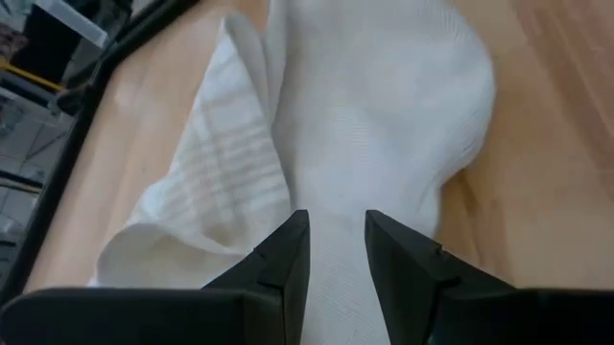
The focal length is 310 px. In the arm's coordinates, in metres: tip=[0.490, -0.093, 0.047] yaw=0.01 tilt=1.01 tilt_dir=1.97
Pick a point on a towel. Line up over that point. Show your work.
Towel: pixel (335, 278)
Where the gripper would land: (385, 264)
Error right in the picture ≈ -0.026 m
Error up in the picture ≈ -0.004 m
Picture right, in the arm's axes = (cos(yaw), sin(yaw)) = (cos(0.01), sin(0.01)) = (1.000, 0.010)
Picture up, in the arm's axes = (-sin(yaw), cos(yaw)) = (-0.010, 1.000)
Move = error right × picture right + error up × picture up = -0.026 × (1.000, 0.010) + (-0.004) × (-0.010, 1.000) = (-0.026, -0.004) m
Target = tip + move = (0.490, -0.093) + (-0.026, -0.004) = (0.464, -0.097) m
Length of the move = √((-0.026)² + (-0.004)²) = 0.026 m
Lined up before moving (within 0.02 m)? 0.026 ≥ 0.02, so no
